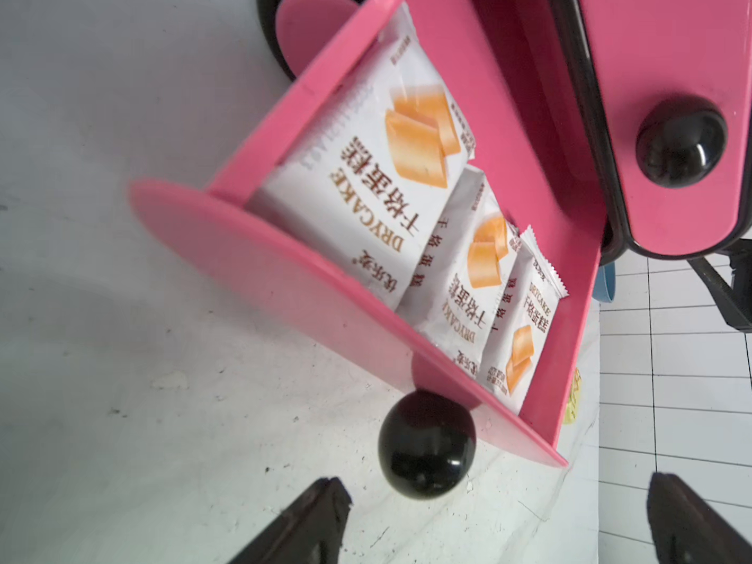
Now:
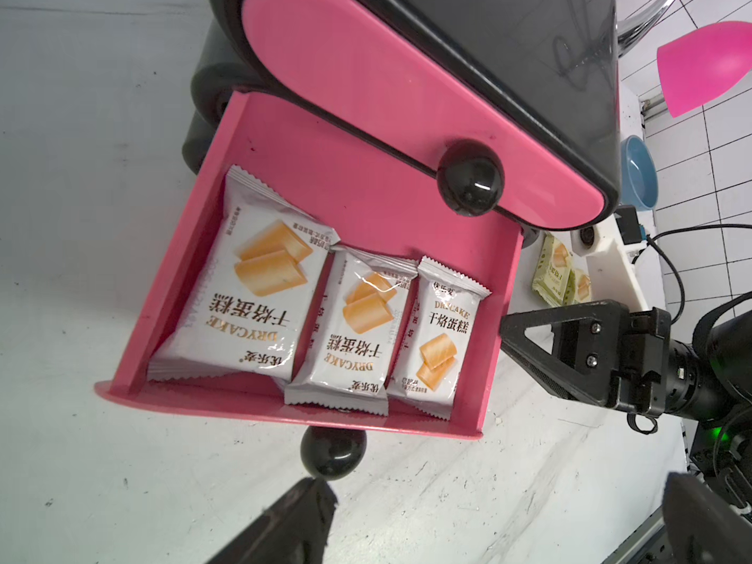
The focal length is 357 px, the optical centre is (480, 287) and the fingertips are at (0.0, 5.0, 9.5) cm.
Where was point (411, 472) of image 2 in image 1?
[366, 541]
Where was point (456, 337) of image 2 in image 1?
[536, 334]
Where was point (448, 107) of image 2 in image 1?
[711, 43]
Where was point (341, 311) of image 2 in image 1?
[467, 248]
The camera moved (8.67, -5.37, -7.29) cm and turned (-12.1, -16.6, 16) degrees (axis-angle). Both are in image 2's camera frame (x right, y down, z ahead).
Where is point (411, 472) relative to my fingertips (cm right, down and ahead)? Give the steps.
In image 1: (366, 541)
Lens distortion: small
With the camera's turn undone = (366, 541) rotated by (12.1, 16.6, -16) degrees = (533, 442)
Disparity in x = 533 - 411 = 122 px
Pixels from centre = 533 - 480 = 53 px
Depth = (focal length * move right - pixels from centre * move ahead) / disparity = (357 * 8.67 - 53 * (-7.29)) / 122 = (3095.19 - (-386.37)) / 122 = 3481.56 / 122 = 28.5 cm
Right of the camera ~ -5.6 cm
Down from the camera ~ 14.0 cm
From the fingertips = (right, down, depth) - fingertips = (-5.6, 14.0, 28.5) - (0.0, 5.0, 9.5) = (-5.6, 9.0, 19.0) cm
Would closing now pinch that exact spot? no
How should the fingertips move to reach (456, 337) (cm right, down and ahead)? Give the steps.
In image 1: (536, 334)
Lens distortion: small
With the camera's turn undone = (536, 334) rotated by (12.1, 16.6, -16) degrees = (651, 225)
Disparity in x = 651 - 456 = 195 px
Pixels from centre = 651 - 480 = 171 px
Depth = (focal length * move right - pixels from centre * move ahead) / disparity = (357 * 8.67 - 171 * (-7.29)) / 195 = (3095.19 - (-1246.59)) / 195 = 4341.78 / 195 = 22.3 cm
Right of the camera ~ -1.5 cm
Down from the camera ~ 2.9 cm
From the fingertips = (right, down, depth) - fingertips = (-1.5, 2.9, 22.3) - (0.0, 5.0, 9.5) = (-1.5, -2.1, 12.8) cm
Would closing now pinch that exact spot? no
